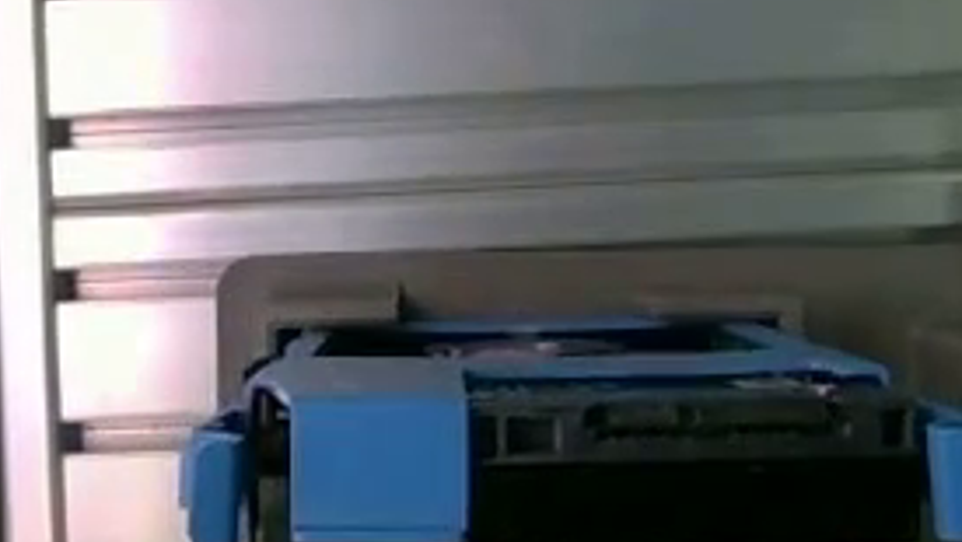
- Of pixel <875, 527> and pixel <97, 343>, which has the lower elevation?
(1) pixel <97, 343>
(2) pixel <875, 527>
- 1
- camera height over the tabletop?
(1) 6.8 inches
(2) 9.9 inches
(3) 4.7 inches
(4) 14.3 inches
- 4
